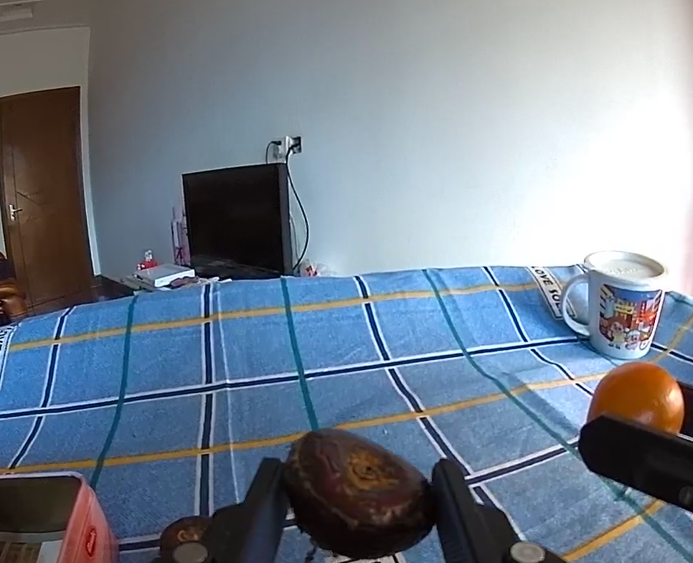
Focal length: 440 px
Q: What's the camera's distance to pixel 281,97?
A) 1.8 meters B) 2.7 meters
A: A)
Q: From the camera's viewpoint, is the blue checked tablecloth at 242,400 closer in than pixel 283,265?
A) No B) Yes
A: B)
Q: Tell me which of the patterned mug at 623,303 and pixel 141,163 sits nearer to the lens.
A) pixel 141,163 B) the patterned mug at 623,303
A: B)
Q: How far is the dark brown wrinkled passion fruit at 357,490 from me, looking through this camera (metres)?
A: 0.1 meters.
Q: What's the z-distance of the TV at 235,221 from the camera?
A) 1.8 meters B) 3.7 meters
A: A)
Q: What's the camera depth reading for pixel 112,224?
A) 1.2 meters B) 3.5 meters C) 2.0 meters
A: B)
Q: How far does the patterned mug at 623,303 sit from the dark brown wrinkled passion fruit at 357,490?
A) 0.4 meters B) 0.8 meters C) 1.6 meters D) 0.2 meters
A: A)
